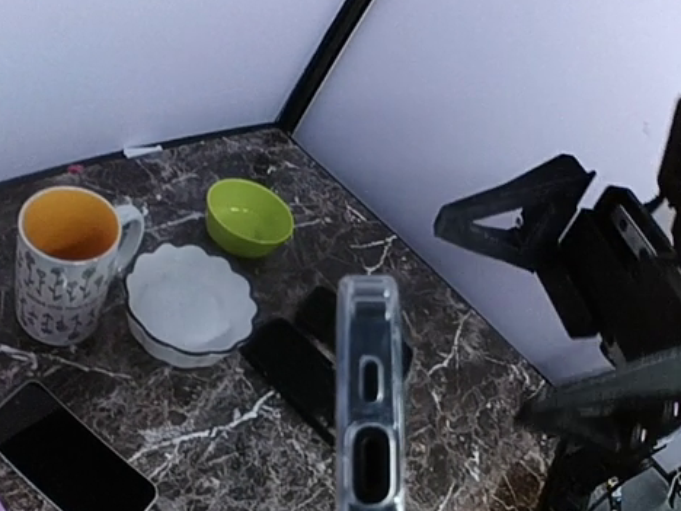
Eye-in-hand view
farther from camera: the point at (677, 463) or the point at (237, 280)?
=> the point at (677, 463)
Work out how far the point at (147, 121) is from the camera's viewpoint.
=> approximately 0.665 metres
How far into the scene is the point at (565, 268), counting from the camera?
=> approximately 0.240 metres
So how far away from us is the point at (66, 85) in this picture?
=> approximately 0.505 metres
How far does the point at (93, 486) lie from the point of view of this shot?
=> approximately 0.328 metres
